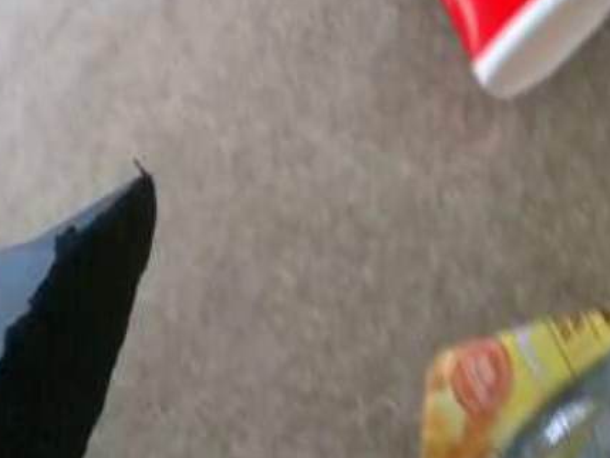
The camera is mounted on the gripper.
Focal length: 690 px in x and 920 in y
The real-world distance between point <233, 370> and point <349, 141> is approximately 8.3 centimetres.
The z-distance from the camera to point <233, 370> is 26.0 centimetres.
The actual distance between point <570, 239> and point <277, 74> is close to 16.7 centimetres.
The vector from point <428, 283> to point <536, 427> has a length of 9.1 centimetres.
Point <570, 239> is at a depth of 20.8 centimetres.
